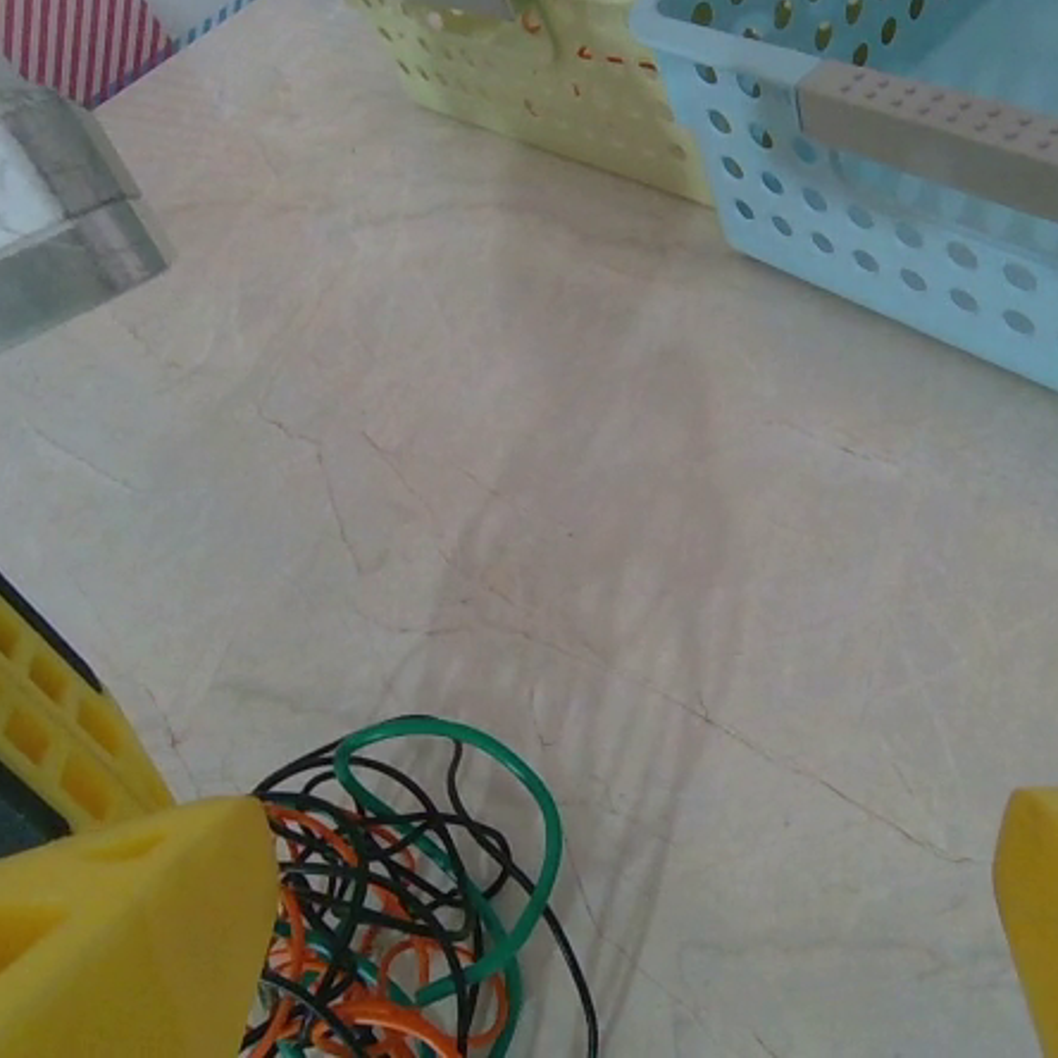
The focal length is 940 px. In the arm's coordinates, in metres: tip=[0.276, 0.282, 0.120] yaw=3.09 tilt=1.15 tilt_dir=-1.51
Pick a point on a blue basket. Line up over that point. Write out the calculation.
Blue basket: at (987, 141)
Where the gripper would land: (782, 1023)
Gap right in the picture ≈ 0.066 m
Gap up in the picture ≈ 0.127 m
Picture right, in the arm's axes = (cos(yaw), sin(yaw)) = (cos(3.09), sin(3.09)) = (-0.999, 0.052)
Picture up, in the arm's axes = (-sin(yaw), cos(yaw)) = (-0.052, -0.999)
Move = gap right × picture right + gap up × picture up = 0.066 × (-0.999, 0.052) + 0.127 × (-0.052, -0.999) = (-0.073, -0.123) m
Target = tip + move = (0.276, 0.282) + (-0.073, -0.123) = (0.203, 0.159) m
Distance to move = √((-0.073)² + (-0.123)²) = 0.143 m
Lined up before the move (within 0.02 m)? 0.143 ≥ 0.02, so no
